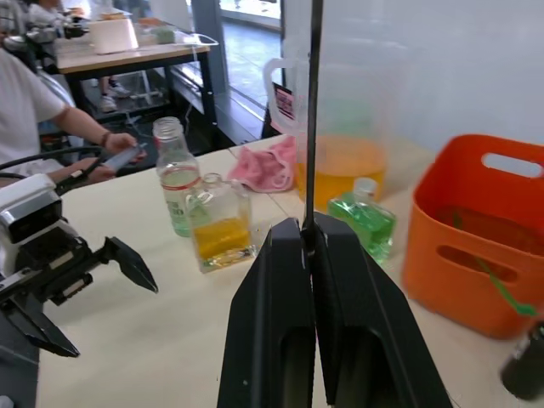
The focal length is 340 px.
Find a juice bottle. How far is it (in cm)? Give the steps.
Position in the image: (176, 174)
Endpoints: (160, 182), (199, 170)
Size in pixels = sqrt((199 - 160)^2 + (182 - 170)^2) = 41 px
Actual size: about 6.1 cm
Depth = focal length * actual size / size in pixels = 340 * 6.1 / 41 = 50.6 cm
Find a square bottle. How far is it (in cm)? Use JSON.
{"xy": [218, 222], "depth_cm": 47.0}
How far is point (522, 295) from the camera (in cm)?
33.4
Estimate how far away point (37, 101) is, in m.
1.074
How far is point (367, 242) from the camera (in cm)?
46.6
